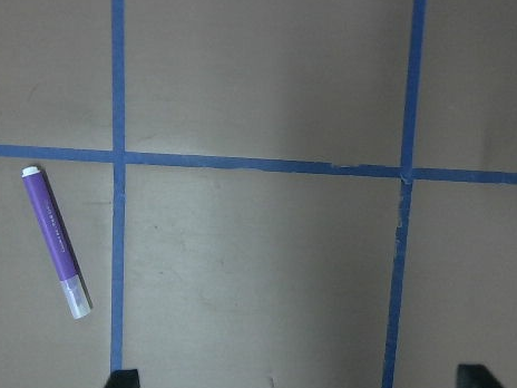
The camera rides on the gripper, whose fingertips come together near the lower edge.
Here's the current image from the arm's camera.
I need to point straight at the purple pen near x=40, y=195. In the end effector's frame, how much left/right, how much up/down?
left by 191 mm; up by 25 mm
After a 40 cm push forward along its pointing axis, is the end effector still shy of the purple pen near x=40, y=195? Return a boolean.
false
